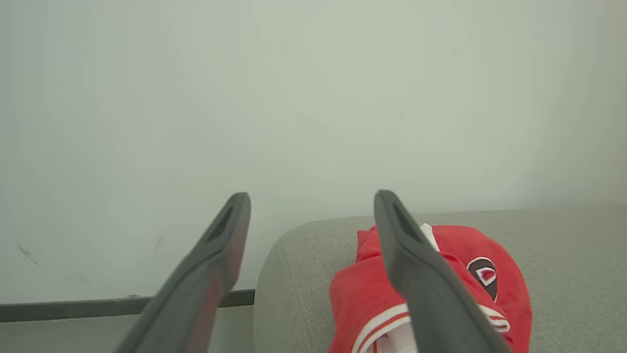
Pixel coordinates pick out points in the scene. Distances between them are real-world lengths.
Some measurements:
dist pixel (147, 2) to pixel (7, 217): 52 cm
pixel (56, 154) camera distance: 59 cm
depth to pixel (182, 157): 65 cm
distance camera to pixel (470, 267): 28 cm
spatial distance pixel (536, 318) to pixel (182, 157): 63 cm
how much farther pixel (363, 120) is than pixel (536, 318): 39 cm
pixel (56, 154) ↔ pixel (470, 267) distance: 72 cm
